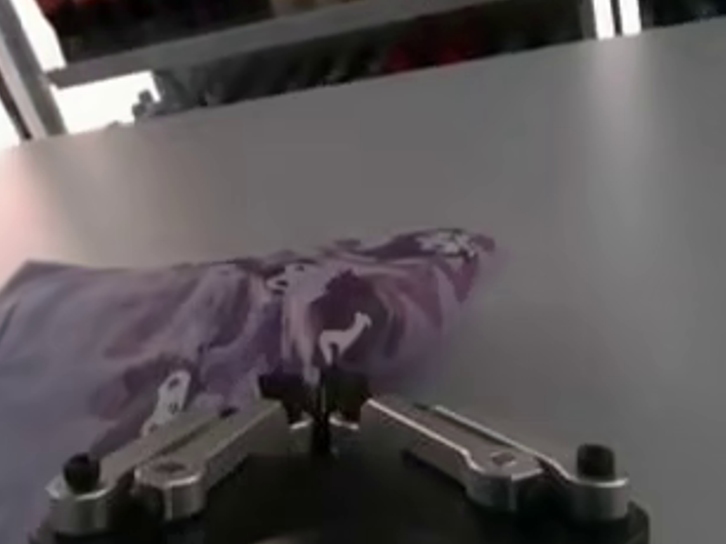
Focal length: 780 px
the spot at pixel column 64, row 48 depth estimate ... 130.9 cm
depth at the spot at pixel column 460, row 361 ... 31.1 cm
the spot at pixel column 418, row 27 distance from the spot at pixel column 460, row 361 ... 102.0 cm
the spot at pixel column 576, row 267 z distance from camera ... 33.8 cm
